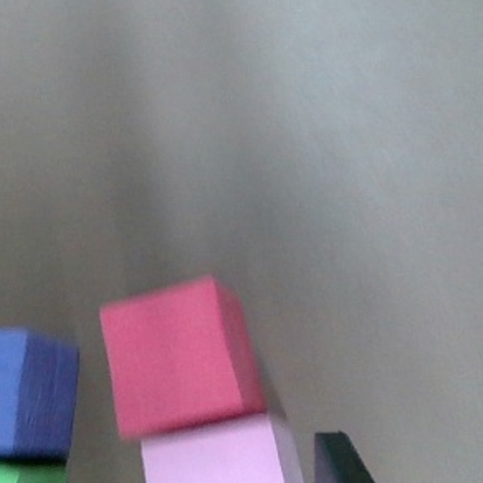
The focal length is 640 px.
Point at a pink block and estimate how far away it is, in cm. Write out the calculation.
Location: (182, 358)
Edge pixels: (163, 290), (194, 425)
Apparent span = sqrt((194 - 163)**2 + (425 - 290)**2) = 139 px
Actual span ~ 6.2 cm
Depth = focal length * actual span / apparent span = 640 * 6.2 / 139 = 28.5 cm
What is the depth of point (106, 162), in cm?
40.9
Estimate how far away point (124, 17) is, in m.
0.45
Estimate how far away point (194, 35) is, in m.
0.42
